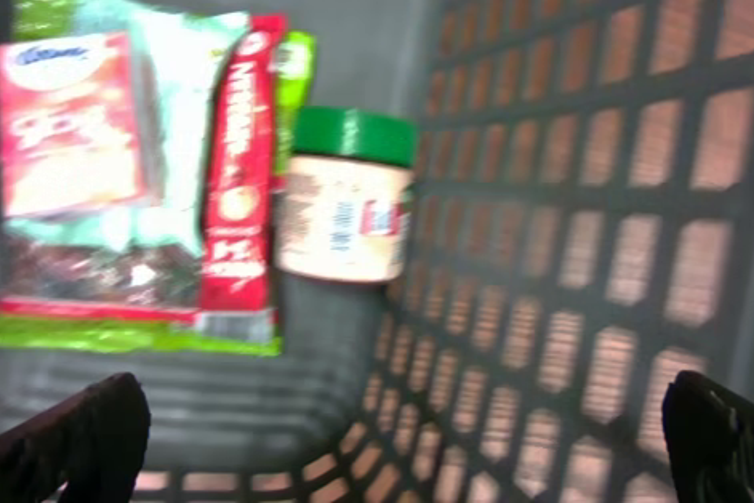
With x increasing rightward, is the step dx from the image centre to the red packet at 234,287 positive?
1) no
2) yes
-> 1) no
Which sits closer to the frame's right border: the green lid at 351,133 or the red packet at 234,287?
1) the green lid
2) the red packet
-> 1) the green lid
